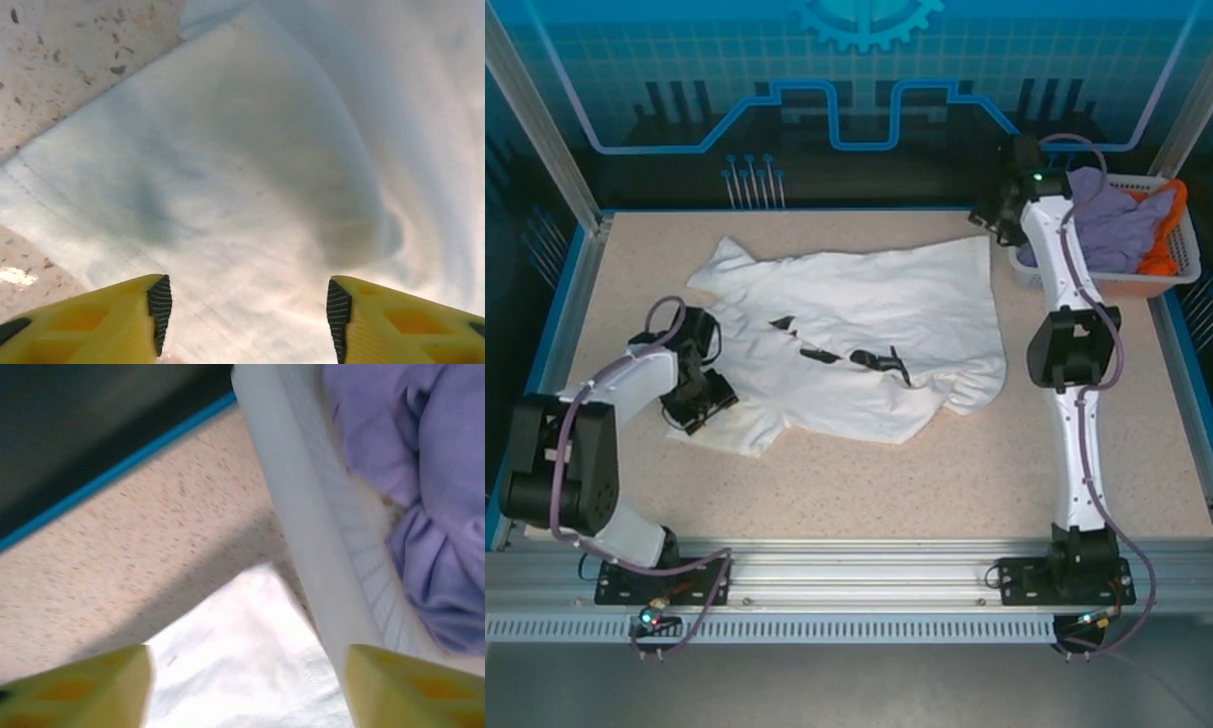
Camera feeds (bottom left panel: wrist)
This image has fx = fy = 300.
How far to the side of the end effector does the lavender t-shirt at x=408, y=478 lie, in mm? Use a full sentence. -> The off-center distance of the lavender t-shirt at x=408, y=478 from the gripper centerline is 80 millimetres to the right.
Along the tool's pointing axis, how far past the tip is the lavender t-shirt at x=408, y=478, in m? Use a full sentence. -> The remaining forward travel before the fingers are even with the lavender t-shirt at x=408, y=478 is 0.08 metres.
